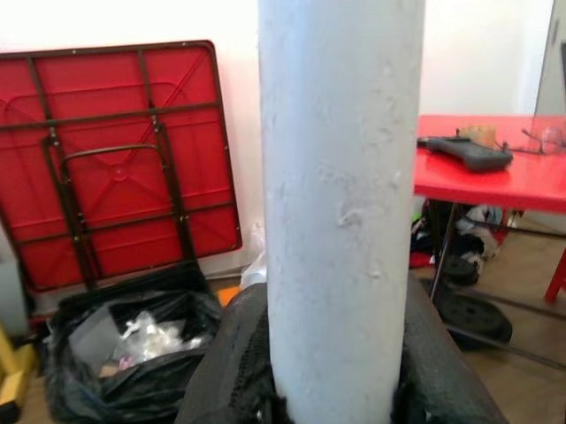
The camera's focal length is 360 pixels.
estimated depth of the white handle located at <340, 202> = 2 inches.
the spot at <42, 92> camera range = 45 inches.
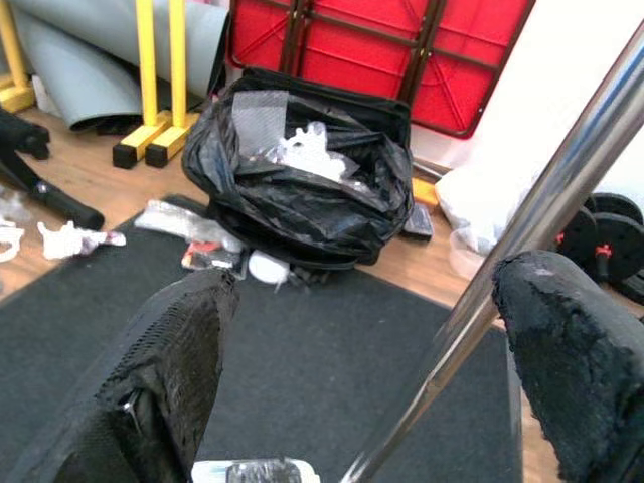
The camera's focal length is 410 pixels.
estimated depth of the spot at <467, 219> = 45 inches.
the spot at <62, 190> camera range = 39 inches.
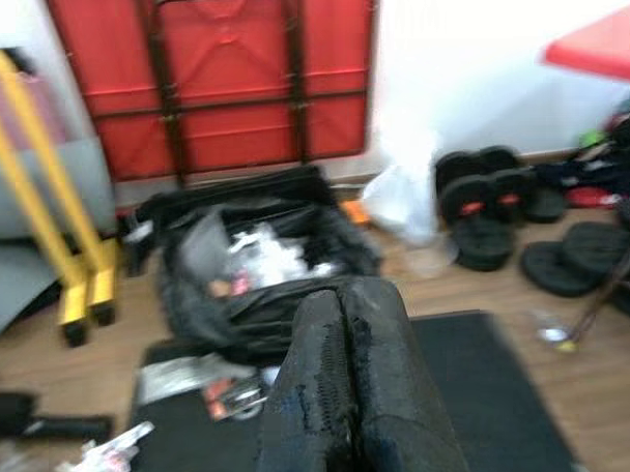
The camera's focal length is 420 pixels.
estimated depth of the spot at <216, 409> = 36 inches.
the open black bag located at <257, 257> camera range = 40 inches.
